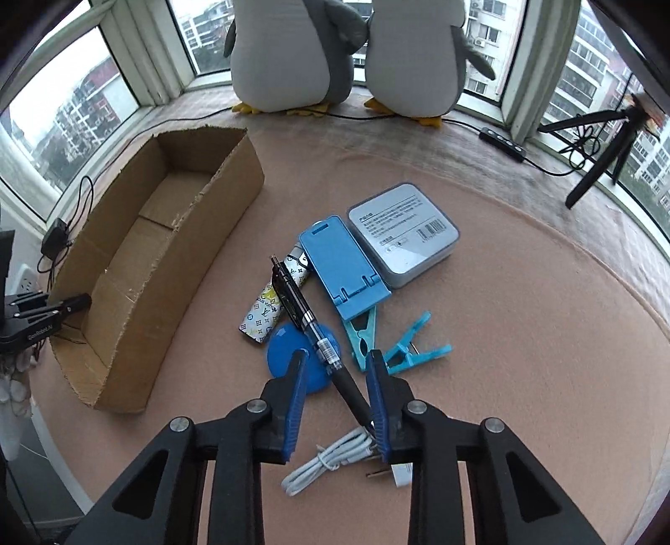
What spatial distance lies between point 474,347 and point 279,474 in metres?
0.172

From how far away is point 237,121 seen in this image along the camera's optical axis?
0.306 metres

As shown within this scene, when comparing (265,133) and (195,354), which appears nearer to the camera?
(195,354)

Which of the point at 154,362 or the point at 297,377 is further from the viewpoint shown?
the point at 154,362

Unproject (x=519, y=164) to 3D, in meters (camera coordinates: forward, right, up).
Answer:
(0.243, 0.237, 0.164)

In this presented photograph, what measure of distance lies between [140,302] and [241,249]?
0.102 metres

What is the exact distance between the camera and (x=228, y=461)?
0.053 m

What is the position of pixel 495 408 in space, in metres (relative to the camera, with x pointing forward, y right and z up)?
(0.154, 0.119, -0.088)

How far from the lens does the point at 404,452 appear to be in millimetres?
64

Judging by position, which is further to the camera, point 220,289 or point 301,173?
point 301,173

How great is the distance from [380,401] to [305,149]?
0.269m

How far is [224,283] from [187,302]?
0.037m

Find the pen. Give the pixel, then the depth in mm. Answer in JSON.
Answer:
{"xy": [312, 323], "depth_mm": 166}

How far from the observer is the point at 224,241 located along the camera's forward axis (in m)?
0.216

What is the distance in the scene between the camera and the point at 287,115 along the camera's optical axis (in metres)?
0.297

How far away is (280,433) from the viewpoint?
0.070 m

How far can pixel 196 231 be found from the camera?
0.169 meters

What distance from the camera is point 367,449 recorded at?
13.7 centimetres
